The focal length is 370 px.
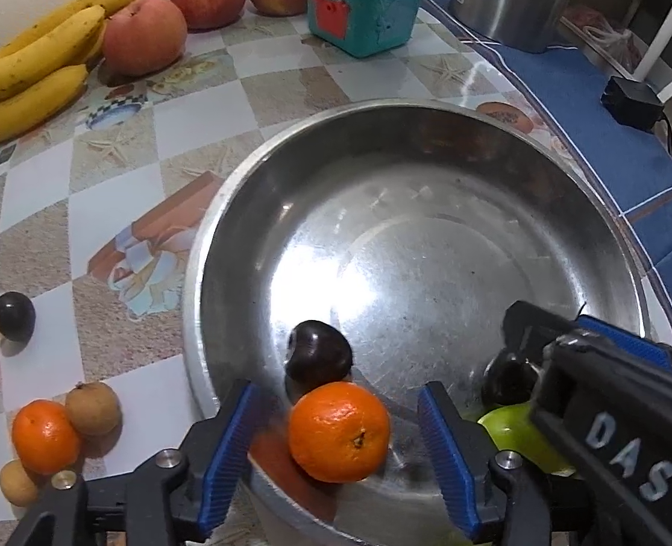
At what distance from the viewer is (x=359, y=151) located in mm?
204

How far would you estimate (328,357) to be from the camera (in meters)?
0.15

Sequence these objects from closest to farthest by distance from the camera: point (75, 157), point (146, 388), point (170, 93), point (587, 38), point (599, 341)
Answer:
1. point (599, 341)
2. point (146, 388)
3. point (75, 157)
4. point (170, 93)
5. point (587, 38)

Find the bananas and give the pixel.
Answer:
(27, 71)

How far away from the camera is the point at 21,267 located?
0.17 m

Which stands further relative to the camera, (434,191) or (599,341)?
(434,191)

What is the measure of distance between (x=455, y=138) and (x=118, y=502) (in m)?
0.23

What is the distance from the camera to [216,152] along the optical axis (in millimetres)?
214

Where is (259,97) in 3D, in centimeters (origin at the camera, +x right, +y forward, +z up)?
(-5.4, 23.8, 12.5)

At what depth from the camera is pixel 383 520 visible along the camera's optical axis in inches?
4.86

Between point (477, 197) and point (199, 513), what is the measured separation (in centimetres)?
21.4

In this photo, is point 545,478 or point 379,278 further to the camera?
point 379,278

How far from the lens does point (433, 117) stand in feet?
0.66

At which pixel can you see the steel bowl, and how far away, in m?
(449, 125), 0.204 m

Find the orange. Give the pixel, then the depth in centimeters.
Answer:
[339, 433], 12.2 centimeters

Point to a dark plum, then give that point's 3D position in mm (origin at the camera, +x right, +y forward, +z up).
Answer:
(15, 316), at (-173, 143, -21)

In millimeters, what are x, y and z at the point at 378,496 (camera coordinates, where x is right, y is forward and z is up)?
(19, 138, -96)

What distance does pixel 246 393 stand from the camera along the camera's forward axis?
105 mm

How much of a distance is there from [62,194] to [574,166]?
1.216 feet

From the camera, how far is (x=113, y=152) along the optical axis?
211 millimetres

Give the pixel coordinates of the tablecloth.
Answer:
[27, 240]

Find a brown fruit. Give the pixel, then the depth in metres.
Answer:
(93, 408), 0.128 metres

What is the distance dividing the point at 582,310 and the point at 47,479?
1.029 ft
